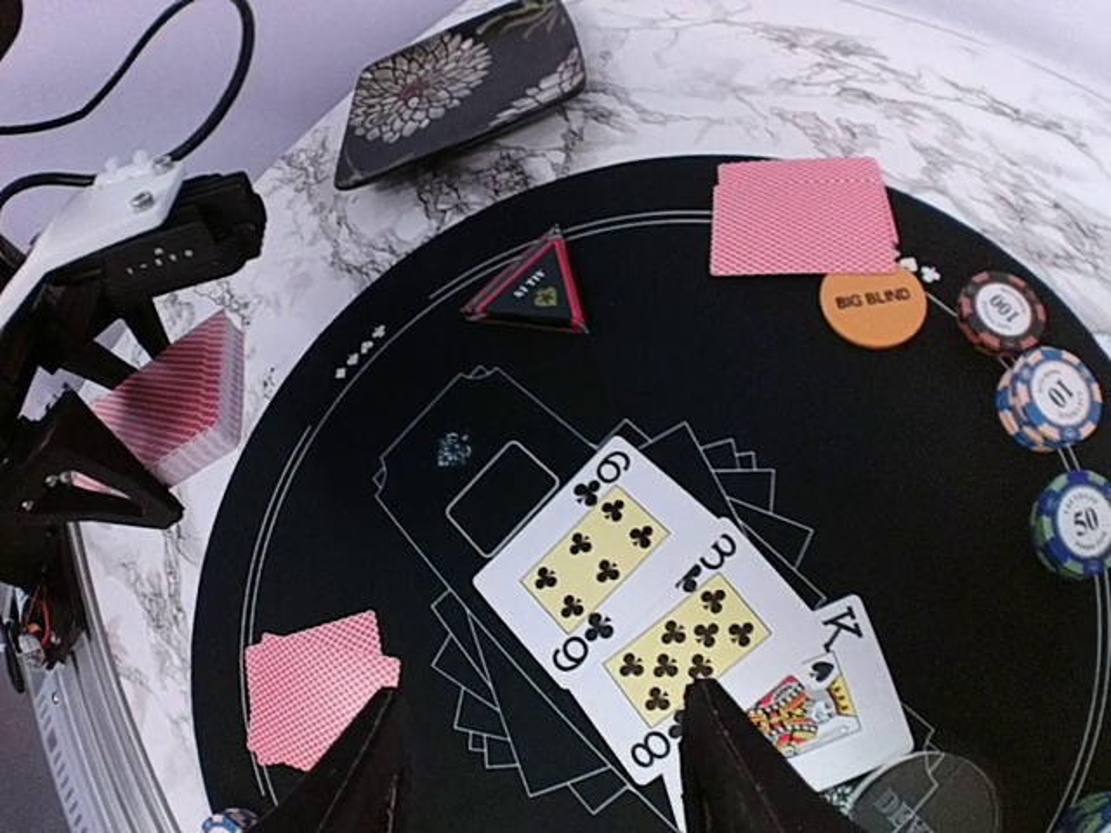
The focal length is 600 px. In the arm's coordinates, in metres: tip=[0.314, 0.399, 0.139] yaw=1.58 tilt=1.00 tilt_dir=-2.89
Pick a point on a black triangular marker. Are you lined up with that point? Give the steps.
Black triangular marker: pixel (533, 294)
Where the gripper would land if it went straight down: (666, 710)
Error right in the picture ≈ -0.046 m
Error up in the picture ≈ 0.196 m
Picture right, in the arm's axes = (cos(yaw), sin(yaw)) = (cos(1.58), sin(1.58)) = (-0.009, 1.000)
Picture up, in the arm's axes = (-sin(yaw), cos(yaw)) = (-1.000, -0.009)
Move = error right * picture right + error up * picture up = -0.046 * (-0.009, 1.000) + 0.196 * (-1.000, -0.009) = (-0.196, -0.048) m
Goal = tip + move = (0.314, 0.399) + (-0.196, -0.048) = (0.118, 0.351) m
Length of the move = sqrt((-0.196)^2 + (-0.048)^2) = 0.202 m
Lined up (within 0.02 m)? 0.202 >= 0.02, so no
